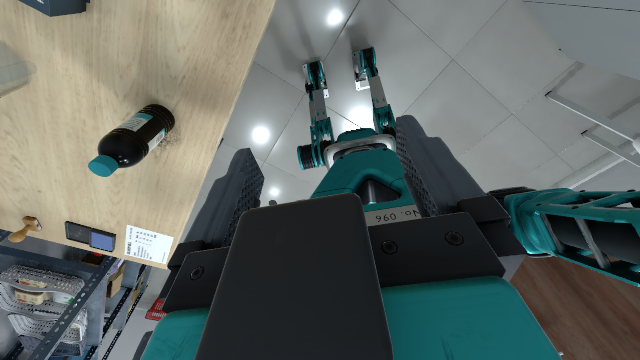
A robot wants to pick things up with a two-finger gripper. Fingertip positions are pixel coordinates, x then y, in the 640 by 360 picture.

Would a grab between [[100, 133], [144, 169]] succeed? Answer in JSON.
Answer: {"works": false, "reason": "slips"}

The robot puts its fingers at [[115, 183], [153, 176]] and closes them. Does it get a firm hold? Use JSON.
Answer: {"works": false, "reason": "misses"}

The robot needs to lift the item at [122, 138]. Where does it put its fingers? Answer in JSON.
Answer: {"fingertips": [[91, 143], [133, 170]]}

